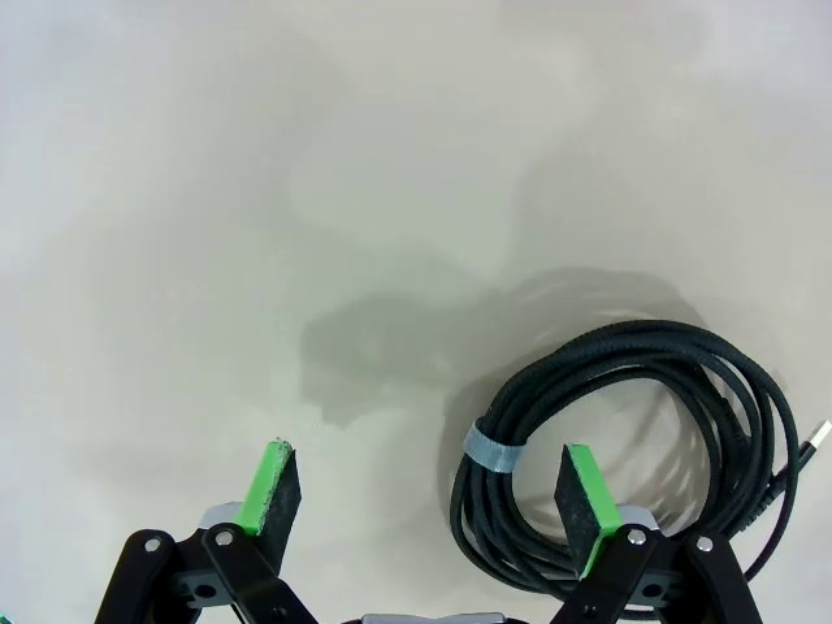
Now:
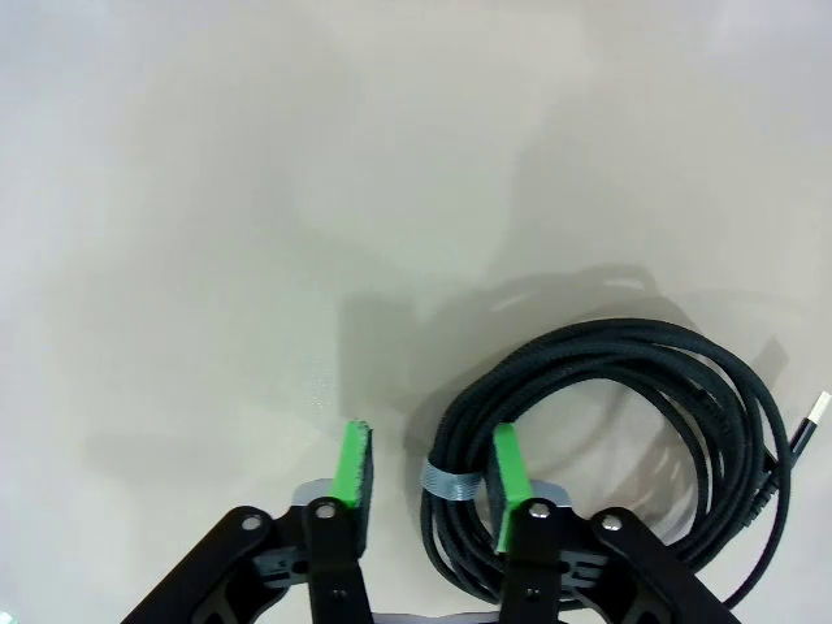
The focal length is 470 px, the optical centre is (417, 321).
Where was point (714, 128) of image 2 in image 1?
[726, 143]
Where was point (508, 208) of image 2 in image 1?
[535, 208]
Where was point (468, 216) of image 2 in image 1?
[496, 213]
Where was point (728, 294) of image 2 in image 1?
[738, 301]
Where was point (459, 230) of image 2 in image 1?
[487, 226]
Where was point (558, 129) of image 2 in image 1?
[584, 136]
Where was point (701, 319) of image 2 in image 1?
[712, 324]
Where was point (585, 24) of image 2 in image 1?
[611, 40]
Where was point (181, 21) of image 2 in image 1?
out of view
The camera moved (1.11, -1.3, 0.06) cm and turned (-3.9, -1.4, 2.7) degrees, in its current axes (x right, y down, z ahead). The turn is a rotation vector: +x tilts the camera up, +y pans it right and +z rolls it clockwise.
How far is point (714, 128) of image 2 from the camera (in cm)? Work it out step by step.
In image 1: (726, 143)
Lens distortion: too large to triangulate
Estimated depth ≈ 12.5 cm
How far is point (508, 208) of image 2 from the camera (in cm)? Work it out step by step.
In image 1: (535, 208)
Lens distortion: small
Corrected for the turn = (535, 208) rotated by (3.9, 1.4, -2.7) degrees = (543, 167)
Parallax in y = 167 - 208 = -41 px
Pixels from centre = 167 - 321 = -154 px
Depth = (focal length * move down - pixels from centre * move ahead) / parallax = (470 * (-1.3) - (-154) * 0.06) / (-41) = (-611 - (-9.24)) / (-41) = -601.76 / (-41) = 14.7 cm
